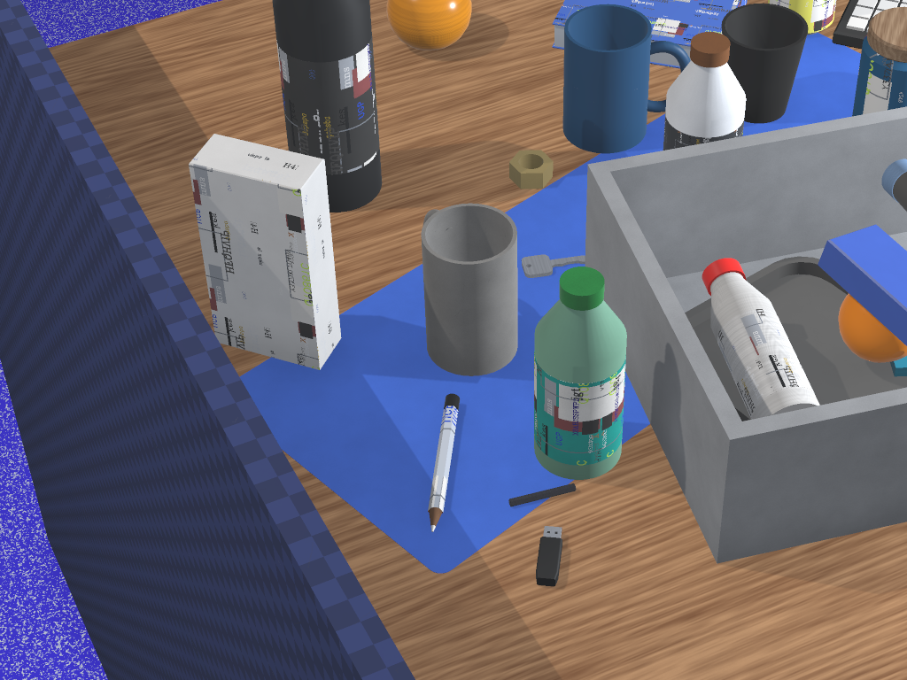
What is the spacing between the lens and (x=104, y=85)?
169.9 cm

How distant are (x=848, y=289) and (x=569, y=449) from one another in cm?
23.2

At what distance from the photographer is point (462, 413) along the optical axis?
1.373 metres

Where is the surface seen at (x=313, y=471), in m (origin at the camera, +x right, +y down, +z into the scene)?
(-0.101, 0.094, 1.334)

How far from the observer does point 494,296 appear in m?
1.354

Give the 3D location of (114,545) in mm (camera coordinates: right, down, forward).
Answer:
(-276, 168, 1512)

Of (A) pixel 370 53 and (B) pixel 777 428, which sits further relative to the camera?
(A) pixel 370 53

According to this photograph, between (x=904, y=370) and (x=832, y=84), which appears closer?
(x=904, y=370)

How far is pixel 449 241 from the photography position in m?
1.394

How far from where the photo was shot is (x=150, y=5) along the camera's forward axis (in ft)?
9.832

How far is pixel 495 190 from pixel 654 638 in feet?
1.597

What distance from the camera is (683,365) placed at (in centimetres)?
124.9

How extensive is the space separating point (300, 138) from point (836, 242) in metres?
0.447

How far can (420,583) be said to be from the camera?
4.117 feet

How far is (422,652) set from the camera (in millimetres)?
1212

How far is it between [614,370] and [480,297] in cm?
13.6

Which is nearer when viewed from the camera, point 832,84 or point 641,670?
point 641,670
